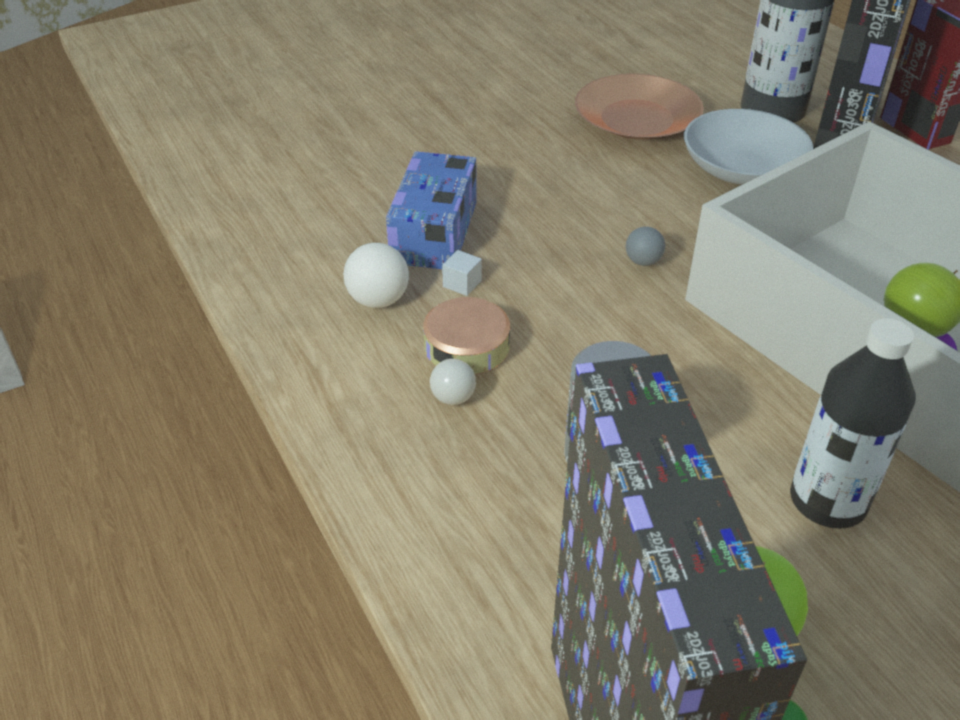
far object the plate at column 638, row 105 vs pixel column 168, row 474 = pixel column 168, row 474
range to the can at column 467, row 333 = 95.6 centimetres
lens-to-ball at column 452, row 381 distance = 90.5 centimetres
